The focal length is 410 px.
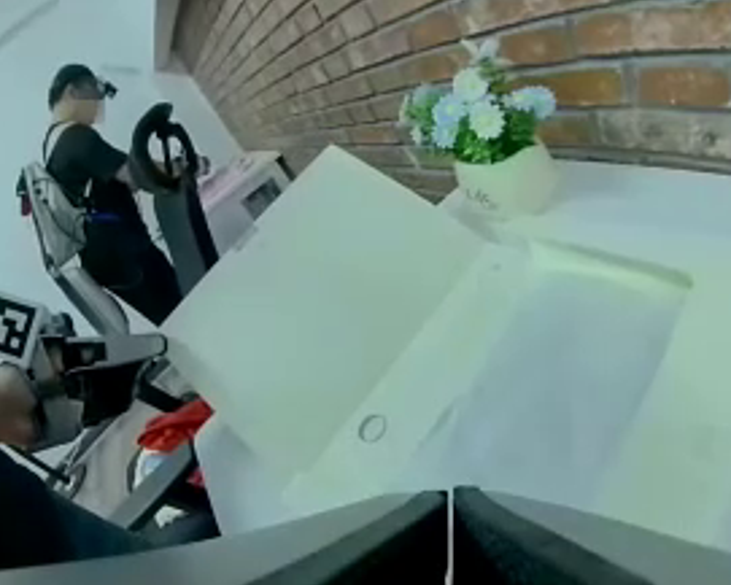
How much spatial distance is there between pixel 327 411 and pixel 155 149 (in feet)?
2.561

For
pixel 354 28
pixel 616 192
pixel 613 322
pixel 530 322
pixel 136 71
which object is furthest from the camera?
pixel 136 71

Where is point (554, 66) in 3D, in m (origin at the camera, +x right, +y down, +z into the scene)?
(0.223, -0.284, 0.432)

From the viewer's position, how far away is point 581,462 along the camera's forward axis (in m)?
0.243

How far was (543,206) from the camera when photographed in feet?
1.484

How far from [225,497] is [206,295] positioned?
21.8 cm

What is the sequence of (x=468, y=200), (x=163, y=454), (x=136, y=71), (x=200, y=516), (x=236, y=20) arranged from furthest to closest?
(x=136, y=71)
(x=236, y=20)
(x=163, y=454)
(x=200, y=516)
(x=468, y=200)

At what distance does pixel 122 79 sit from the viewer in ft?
6.873

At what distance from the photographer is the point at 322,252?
0.440 metres

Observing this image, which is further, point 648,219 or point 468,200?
point 468,200

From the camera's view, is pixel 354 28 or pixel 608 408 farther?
pixel 354 28

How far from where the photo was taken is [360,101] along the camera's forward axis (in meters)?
0.892

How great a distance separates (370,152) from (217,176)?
1.313m

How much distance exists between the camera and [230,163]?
83.73 inches

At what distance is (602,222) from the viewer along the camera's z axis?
0.386 metres

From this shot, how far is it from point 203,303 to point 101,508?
256.4cm

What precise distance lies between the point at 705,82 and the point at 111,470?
10.342 feet

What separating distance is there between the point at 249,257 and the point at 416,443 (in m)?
0.267

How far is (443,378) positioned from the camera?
1.190 ft

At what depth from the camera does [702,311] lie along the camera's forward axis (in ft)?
0.828

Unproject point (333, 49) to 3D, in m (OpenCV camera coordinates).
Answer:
(-0.085, -0.525, 0.829)

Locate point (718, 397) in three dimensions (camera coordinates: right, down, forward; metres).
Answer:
(0.233, 0.072, 0.206)

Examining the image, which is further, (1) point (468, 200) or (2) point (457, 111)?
(1) point (468, 200)
